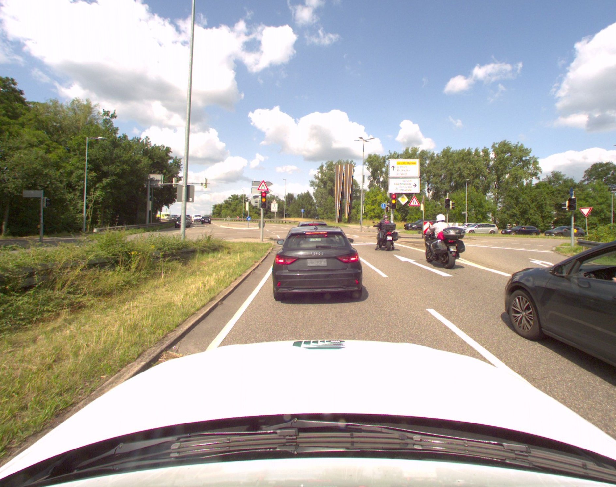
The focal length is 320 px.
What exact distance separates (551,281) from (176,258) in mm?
8972

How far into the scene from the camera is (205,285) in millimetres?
7065

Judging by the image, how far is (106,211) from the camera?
1421 inches

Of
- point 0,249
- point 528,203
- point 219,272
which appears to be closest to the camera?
point 0,249

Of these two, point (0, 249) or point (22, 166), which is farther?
point (22, 166)

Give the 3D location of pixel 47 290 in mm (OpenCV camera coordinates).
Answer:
(-3755, 648, 4741)

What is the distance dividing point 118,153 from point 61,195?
24.3 feet

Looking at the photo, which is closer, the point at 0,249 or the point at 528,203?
the point at 0,249

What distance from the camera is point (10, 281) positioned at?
4387 mm

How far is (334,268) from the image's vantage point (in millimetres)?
5830

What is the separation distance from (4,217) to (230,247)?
1985 cm

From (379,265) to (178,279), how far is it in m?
6.05

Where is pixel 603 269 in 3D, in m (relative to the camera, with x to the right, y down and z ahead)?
(3.13, 0.26, 3.34)

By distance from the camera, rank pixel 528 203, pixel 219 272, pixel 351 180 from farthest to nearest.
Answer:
pixel 528 203 > pixel 351 180 > pixel 219 272

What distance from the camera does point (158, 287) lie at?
254 inches

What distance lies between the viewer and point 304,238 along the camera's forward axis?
6.70m

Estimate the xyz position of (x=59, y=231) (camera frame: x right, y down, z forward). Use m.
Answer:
(-21.43, -1.12, 27.96)

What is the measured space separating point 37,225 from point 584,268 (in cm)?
3258

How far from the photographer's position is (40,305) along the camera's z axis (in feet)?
14.2

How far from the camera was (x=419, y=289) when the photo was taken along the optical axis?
6.92m

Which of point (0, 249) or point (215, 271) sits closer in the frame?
point (0, 249)

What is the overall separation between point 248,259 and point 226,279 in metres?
3.83

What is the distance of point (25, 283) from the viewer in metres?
4.43
